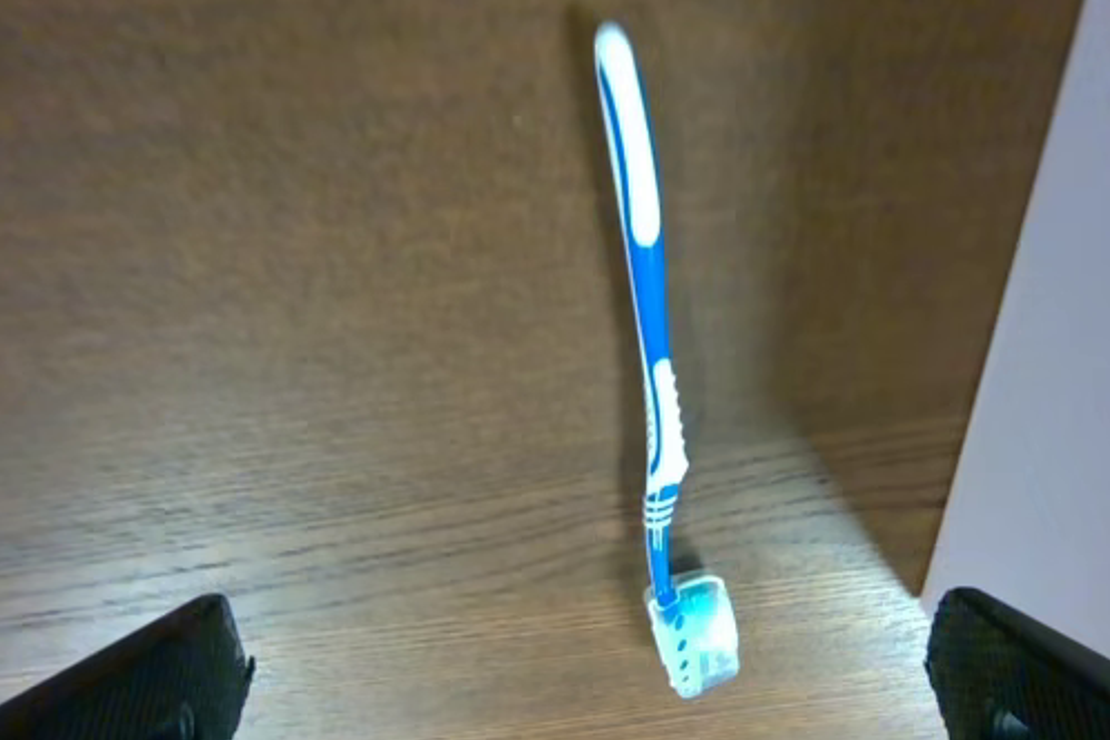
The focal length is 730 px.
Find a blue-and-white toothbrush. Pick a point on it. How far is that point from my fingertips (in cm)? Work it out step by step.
Where the fingertips would meet: pixel (588, 631), depth ~ 9.5 cm
Blue-and-white toothbrush: pixel (689, 605), depth ~ 21.5 cm
Ahead = object depth - fingertip depth = 21.5 - 9.5 = 12.0 cm
Right of the fingertips ~ 2.9 cm
Down from the fingertips ~ 3.4 cm
Straight-line distance = sqrt(ahead**2 + right**2 + down**2) = sqrt(12.0**2 + 2.9**2 + 3.4**2) = 12.8 cm
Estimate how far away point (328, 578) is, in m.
0.219
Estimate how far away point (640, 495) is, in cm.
21.6
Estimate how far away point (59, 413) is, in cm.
19.4
